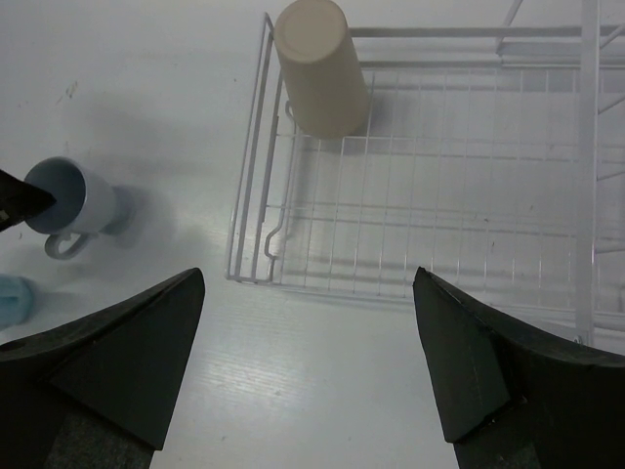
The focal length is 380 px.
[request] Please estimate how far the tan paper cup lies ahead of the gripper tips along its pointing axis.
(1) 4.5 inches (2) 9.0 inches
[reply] 2
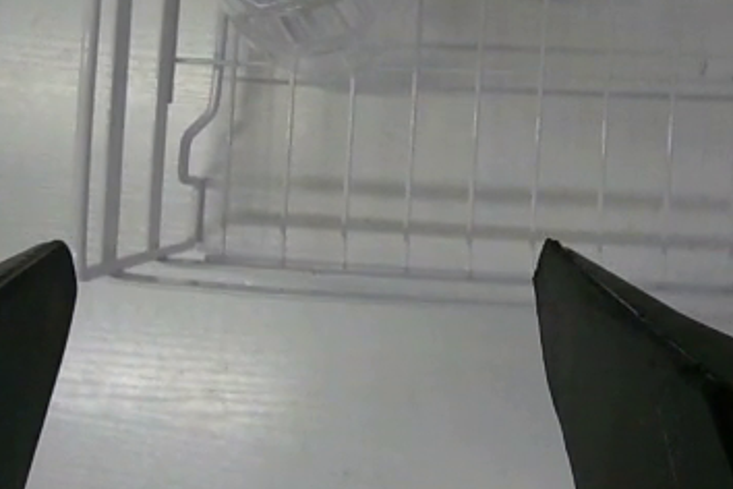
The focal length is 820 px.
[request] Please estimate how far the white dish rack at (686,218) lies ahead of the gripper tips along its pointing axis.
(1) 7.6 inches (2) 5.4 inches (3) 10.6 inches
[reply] 2
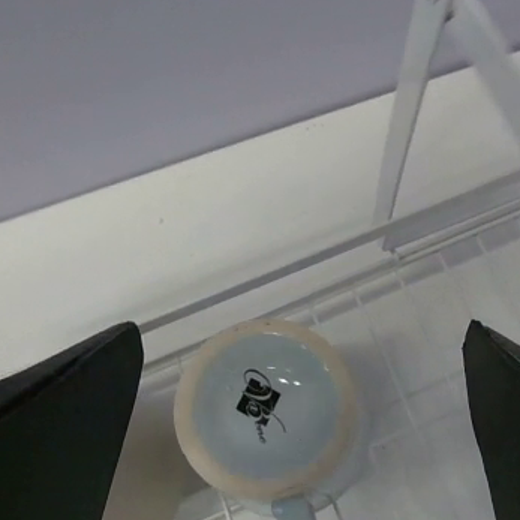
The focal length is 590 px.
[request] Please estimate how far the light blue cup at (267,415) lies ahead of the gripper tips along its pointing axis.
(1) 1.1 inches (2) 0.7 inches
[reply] 2
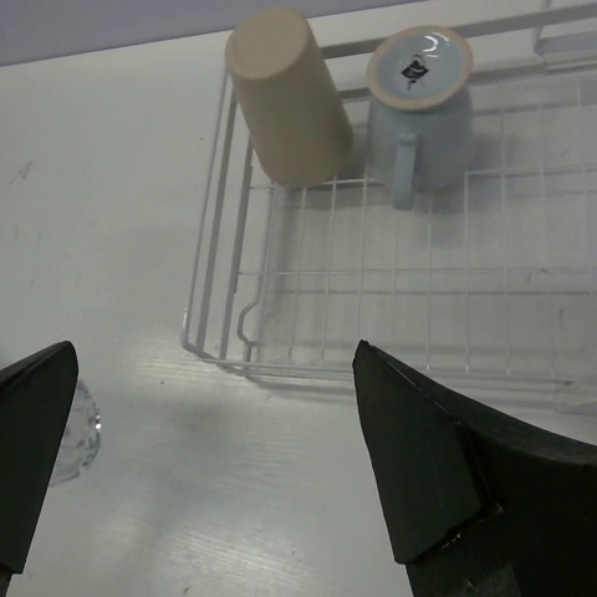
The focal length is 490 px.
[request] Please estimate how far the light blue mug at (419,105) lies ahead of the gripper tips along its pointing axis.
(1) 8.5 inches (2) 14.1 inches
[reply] 1
